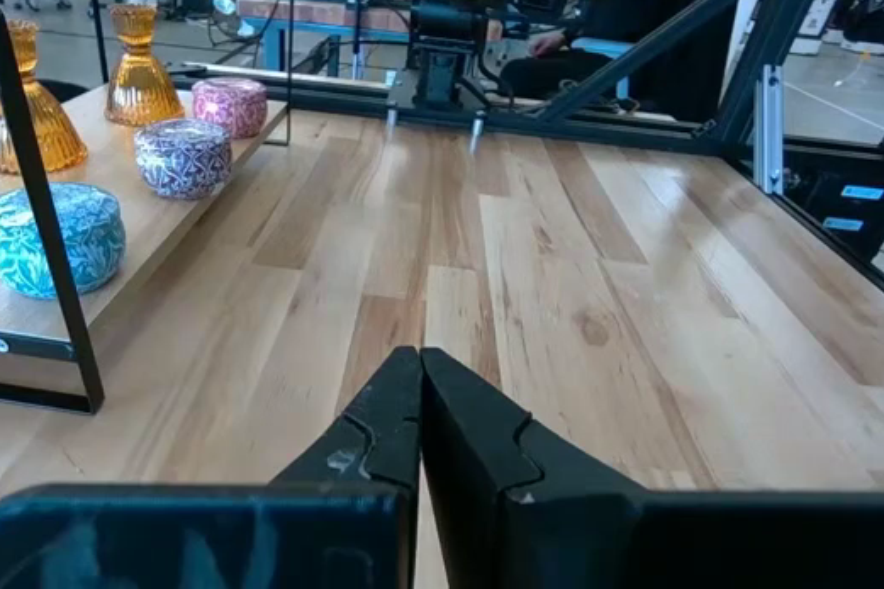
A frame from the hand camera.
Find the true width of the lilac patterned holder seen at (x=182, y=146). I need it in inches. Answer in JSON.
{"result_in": 2.4}
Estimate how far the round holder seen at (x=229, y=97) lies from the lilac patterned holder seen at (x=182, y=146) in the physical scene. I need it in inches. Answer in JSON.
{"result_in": 5.1}
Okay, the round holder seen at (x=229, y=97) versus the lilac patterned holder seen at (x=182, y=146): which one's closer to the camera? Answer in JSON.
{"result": "lilac patterned holder"}
